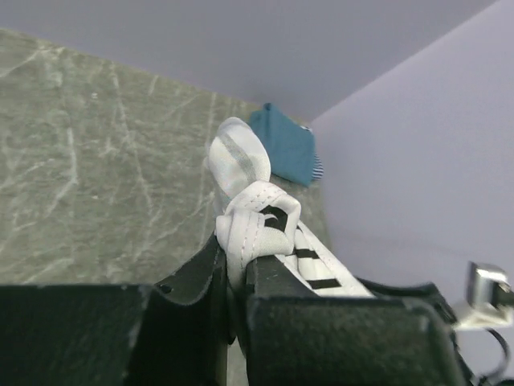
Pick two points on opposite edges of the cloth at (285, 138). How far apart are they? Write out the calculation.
Real size ≈ 23.8 cm
Endpoints: (268, 103), (308, 186)
Size in pixels = √((308 - 268)² + (186 - 103)²) = 92 px
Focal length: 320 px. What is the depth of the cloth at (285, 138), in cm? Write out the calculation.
Distance from the camera = focal length · real size / size in pixels = 320 · 23.8 / 92 = 82.8 cm
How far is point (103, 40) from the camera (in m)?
0.579
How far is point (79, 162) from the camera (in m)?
0.528
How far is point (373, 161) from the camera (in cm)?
82.4
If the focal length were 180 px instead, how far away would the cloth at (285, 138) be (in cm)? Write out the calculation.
Distance from the camera = focal length · real size / size in pixels = 180 · 23.8 / 92 = 46.6 cm
